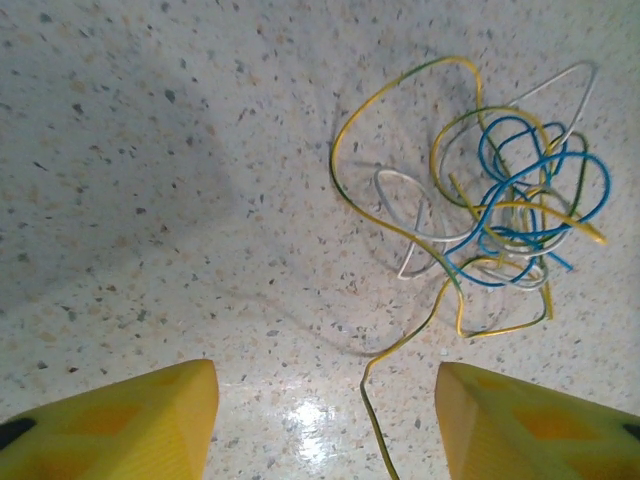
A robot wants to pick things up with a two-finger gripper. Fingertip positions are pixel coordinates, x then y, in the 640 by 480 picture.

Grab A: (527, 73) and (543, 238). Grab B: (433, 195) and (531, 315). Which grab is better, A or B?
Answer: B

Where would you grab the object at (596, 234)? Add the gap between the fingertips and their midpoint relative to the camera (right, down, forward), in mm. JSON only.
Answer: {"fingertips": [[481, 149], [520, 308]], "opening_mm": 74, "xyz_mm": [78, -3, 166]}

